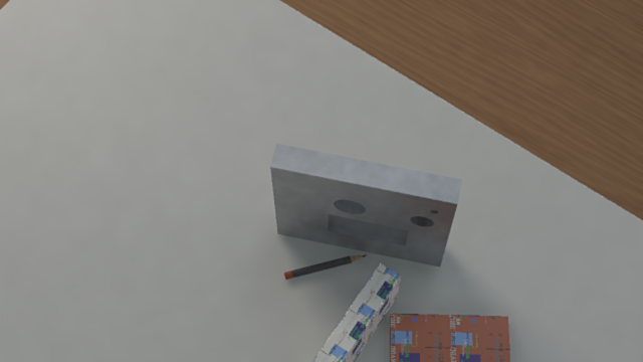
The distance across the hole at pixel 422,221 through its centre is 0.026 metres.
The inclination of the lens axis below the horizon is 65°.
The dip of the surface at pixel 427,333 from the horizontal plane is 0°.
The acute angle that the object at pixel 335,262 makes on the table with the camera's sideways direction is 15°.
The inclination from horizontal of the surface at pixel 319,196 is 90°.
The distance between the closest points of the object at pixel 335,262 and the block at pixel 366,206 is 0.005 metres.
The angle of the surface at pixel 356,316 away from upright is 90°.
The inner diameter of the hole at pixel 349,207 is 0.034 metres.
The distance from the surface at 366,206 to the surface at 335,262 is 0.125 metres.
